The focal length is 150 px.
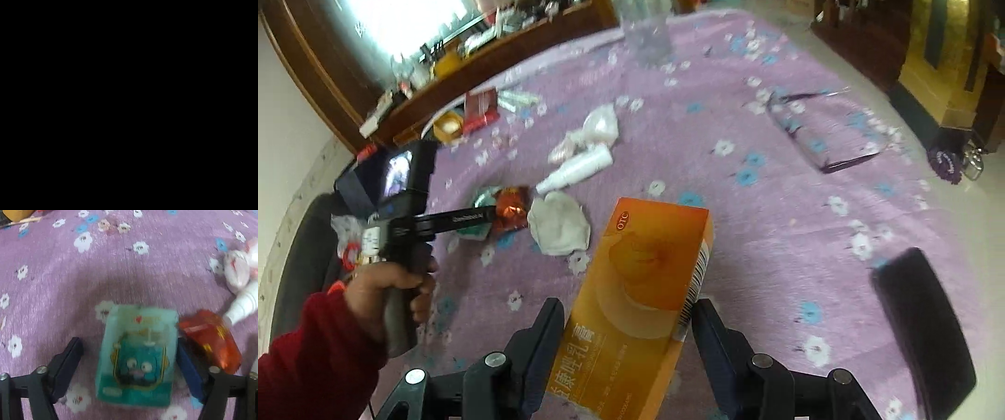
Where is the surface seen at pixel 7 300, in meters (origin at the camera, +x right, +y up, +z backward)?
(-0.149, 0.014, -0.136)

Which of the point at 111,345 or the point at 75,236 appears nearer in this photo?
the point at 111,345

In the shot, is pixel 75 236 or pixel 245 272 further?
pixel 75 236

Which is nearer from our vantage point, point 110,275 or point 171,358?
point 171,358

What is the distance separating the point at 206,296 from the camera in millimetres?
141

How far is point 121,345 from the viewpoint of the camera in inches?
4.11

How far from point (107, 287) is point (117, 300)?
1.7 cm

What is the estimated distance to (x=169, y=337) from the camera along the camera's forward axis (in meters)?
0.10

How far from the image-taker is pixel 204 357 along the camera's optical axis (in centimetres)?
9.4

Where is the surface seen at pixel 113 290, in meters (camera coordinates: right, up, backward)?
(-0.015, 0.024, -0.142)

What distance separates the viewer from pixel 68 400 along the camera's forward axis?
10.5 centimetres

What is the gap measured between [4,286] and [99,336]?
0.500 ft

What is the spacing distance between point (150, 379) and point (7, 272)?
220 mm

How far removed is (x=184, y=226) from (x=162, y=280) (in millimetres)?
111

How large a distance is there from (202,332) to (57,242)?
19.9 centimetres

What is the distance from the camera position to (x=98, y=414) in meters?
0.10

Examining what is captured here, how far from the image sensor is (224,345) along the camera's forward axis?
0.292 ft

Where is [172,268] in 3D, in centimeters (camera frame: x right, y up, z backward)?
(4.8, 5.0, -15.2)

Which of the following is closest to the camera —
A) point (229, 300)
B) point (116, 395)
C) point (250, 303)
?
point (116, 395)

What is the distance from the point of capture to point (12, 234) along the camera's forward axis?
182mm

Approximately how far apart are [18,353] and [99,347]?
3.44 inches

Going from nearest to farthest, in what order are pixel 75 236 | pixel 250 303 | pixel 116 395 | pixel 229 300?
pixel 116 395
pixel 250 303
pixel 229 300
pixel 75 236

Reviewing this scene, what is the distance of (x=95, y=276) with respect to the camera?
146 millimetres
